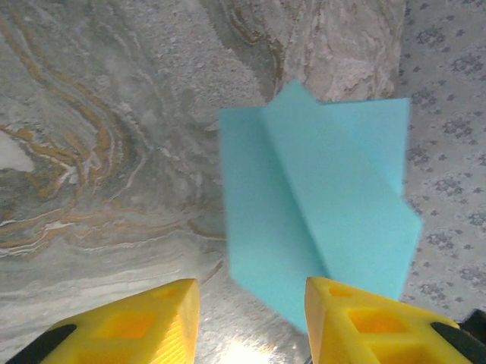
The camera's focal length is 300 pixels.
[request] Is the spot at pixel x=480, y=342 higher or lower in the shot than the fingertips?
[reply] lower
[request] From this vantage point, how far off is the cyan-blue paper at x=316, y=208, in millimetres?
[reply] 151mm
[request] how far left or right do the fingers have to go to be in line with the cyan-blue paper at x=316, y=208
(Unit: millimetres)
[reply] right by 33mm
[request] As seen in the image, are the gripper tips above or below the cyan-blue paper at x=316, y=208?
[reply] below
